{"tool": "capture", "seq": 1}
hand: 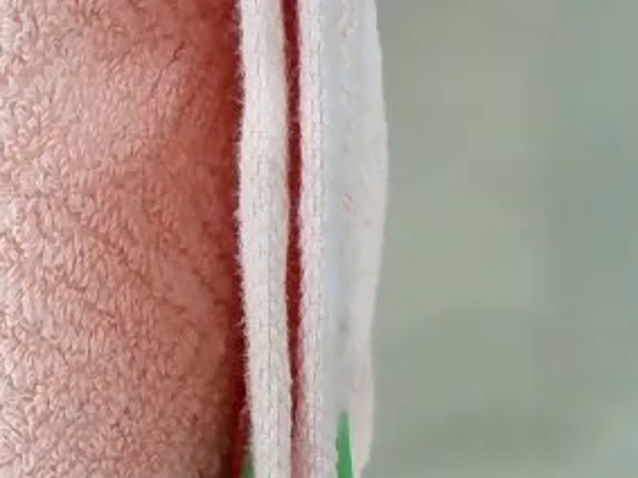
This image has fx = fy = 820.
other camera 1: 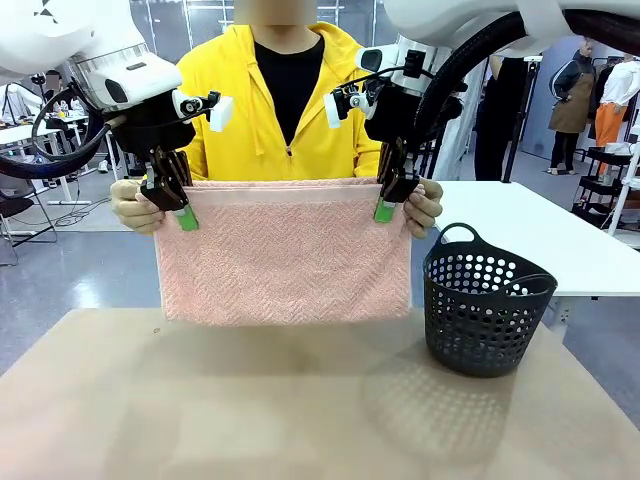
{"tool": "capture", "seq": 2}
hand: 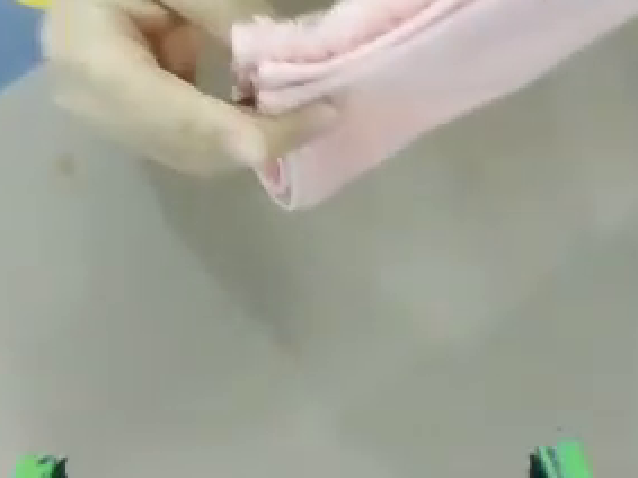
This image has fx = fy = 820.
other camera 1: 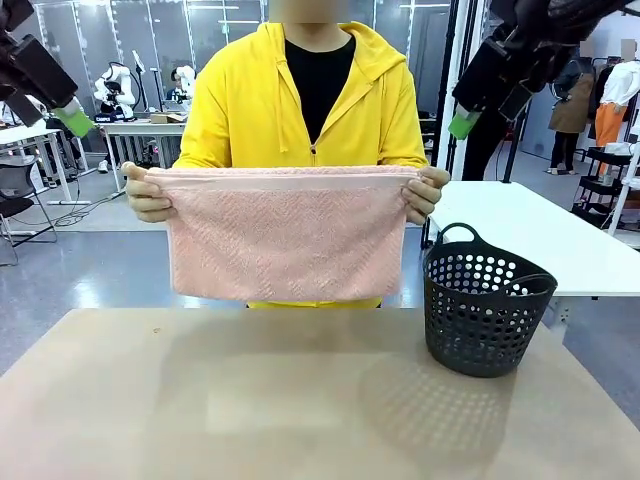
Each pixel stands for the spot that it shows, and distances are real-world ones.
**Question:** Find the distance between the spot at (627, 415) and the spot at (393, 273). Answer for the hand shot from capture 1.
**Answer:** Around 18.4 cm

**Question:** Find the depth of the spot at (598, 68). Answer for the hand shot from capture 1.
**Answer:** Around 48.0 cm

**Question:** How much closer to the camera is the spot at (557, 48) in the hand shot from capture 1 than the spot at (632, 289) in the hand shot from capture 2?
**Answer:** 17.2 cm

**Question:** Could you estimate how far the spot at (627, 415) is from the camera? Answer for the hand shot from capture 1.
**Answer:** Around 50.8 cm

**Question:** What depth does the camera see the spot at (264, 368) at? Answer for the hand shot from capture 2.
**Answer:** Around 65.3 cm

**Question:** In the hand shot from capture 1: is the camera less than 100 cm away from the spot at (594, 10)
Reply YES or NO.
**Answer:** YES

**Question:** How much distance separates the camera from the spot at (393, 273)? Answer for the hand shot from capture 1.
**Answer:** Around 51.2 cm

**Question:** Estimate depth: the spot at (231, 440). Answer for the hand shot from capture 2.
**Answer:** Around 64.3 cm

